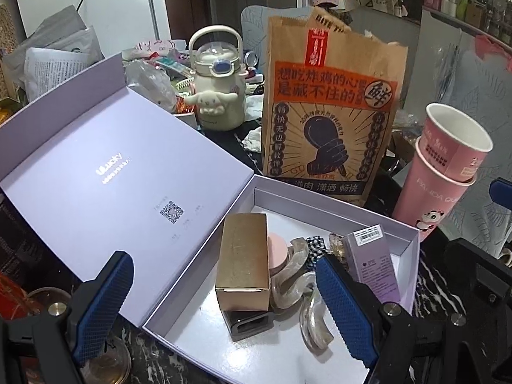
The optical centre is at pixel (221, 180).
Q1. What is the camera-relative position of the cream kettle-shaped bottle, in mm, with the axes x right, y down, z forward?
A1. (-8, -195, 394)

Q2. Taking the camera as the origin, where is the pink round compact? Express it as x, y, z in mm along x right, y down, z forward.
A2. (62, 69, 286)

